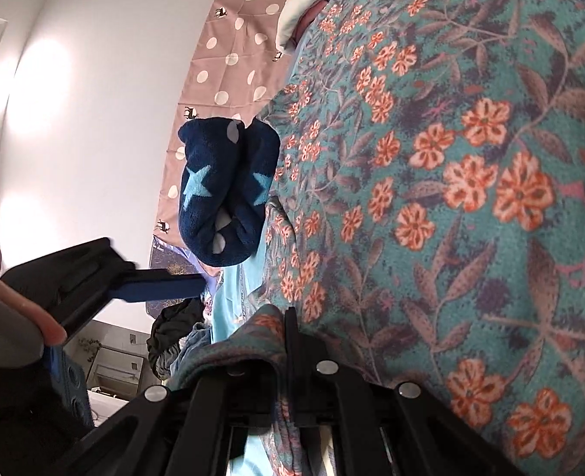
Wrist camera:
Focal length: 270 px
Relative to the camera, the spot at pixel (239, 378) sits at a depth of 2.9 inches.
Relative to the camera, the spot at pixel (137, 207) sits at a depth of 51.0 inches.
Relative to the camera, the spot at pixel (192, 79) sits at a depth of 42.4 inches.
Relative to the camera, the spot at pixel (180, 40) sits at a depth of 41.4 inches.
